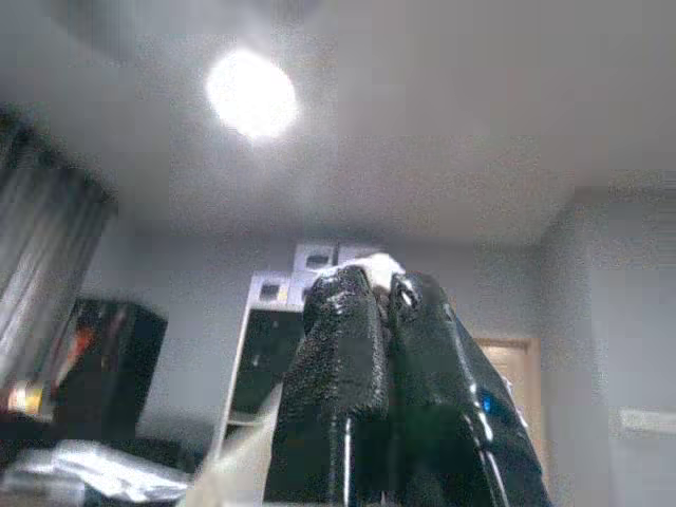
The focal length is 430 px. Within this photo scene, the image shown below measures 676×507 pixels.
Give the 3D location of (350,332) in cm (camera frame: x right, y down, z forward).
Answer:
(0.1, 1.2, 6.8)

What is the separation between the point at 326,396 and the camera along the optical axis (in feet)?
0.192

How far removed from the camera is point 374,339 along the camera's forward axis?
68 millimetres

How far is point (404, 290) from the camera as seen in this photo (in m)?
0.083

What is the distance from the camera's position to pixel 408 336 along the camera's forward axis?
7.1cm

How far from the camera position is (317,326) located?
2.83 inches

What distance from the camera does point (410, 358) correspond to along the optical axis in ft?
0.219

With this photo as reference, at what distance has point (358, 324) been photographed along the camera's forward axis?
70 mm

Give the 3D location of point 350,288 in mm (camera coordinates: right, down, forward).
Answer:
(2, 6, 80)

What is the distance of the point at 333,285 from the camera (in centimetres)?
8.3

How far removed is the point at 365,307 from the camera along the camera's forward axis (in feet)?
0.246
